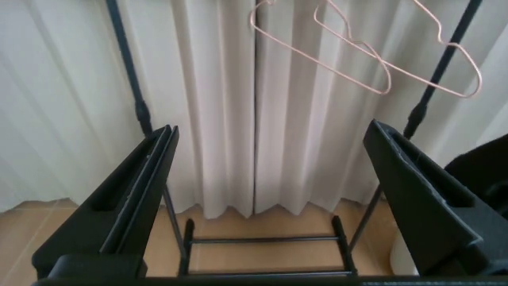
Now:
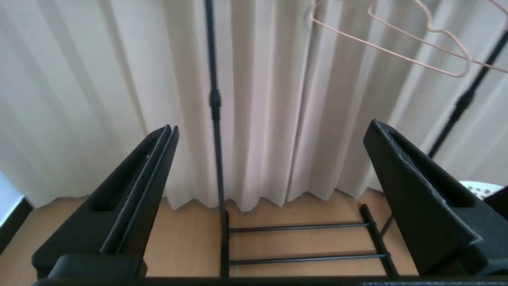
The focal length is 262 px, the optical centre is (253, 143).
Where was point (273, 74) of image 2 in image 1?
[225, 82]
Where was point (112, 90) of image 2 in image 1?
[60, 97]
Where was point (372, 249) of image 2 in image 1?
[340, 265]
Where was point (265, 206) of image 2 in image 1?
[232, 217]
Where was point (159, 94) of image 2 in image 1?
[107, 102]
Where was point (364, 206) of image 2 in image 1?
[336, 218]
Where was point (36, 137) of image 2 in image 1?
out of view
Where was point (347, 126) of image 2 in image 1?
[310, 137]
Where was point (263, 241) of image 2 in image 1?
[227, 254]
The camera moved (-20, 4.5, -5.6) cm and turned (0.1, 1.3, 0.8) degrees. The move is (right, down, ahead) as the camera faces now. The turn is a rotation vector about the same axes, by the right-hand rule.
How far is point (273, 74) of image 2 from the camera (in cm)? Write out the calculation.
Match in image 1: (225, 82)
Lens distortion: small
With the camera's turn undone = (225, 82) rotated by (-0.1, -1.3, -0.8) degrees = (218, 83)
Disparity in x = 218 - 273 = -55 px
Pixels from centre = 218 - 253 = -35 px
Depth = (focal length × move right - pixels from centre × move ahead) / disparity = (262 × (-20) - (-35) × (-5.6)) / (-55) = (-5240 - 196) / (-55) = -5436 / (-55) = 98.8 cm
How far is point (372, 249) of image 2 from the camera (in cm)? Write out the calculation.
Match in image 1: (340, 265)
Lens distortion: small
With the camera's turn undone = (340, 265) rotated by (-0.1, -1.3, -0.8) degrees = (335, 263)
Disparity in x = 335 - 372 = -37 px
Pixels from centre = 335 - 253 = 82 px
Depth = (focal length × move right - pixels from centre × move ahead) / disparity = (262 × (-20) - 82 × (-5.6)) / (-37) = (-5240 - (-459.2)) / (-37) = -4780.8 / (-37) = 129.2 cm
